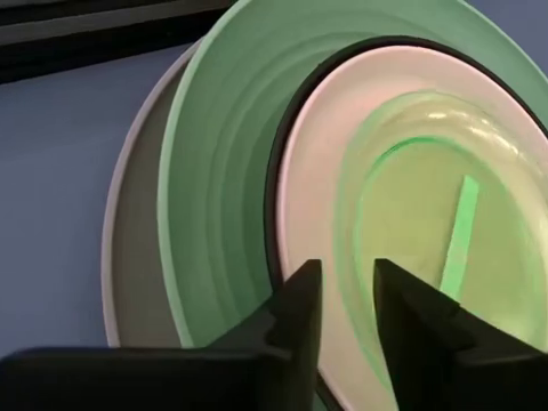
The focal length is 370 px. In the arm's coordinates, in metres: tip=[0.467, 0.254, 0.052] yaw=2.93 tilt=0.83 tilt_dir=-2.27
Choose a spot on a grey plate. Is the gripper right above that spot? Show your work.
Grey plate: at (137, 312)
Spot straight below the gripper: (280, 294)
Error right in the image ≈ -0.054 m
Error up in the image ≈ -0.011 m
Image right, in the arm's axes = (cos(yaw), sin(yaw)) = (cos(2.93), sin(2.93)) = (-0.978, 0.210)
Image up, in the arm's axes = (-sin(yaw), cos(yaw)) = (-0.210, -0.978)
Move = error right * image right + error up * image up = -0.054 * (-0.978, 0.210) + (-0.011) * (-0.210, -0.978) = (0.055, -0.001) m
Goal = tip + move = (0.467, 0.254) + (0.055, -0.001) = (0.522, 0.253) m
Length of the move = sqrt(0.055^2 + (-0.001)^2) = 0.055 m
Lined up (within 0.02 m)? 0.055 >= 0.02, so no
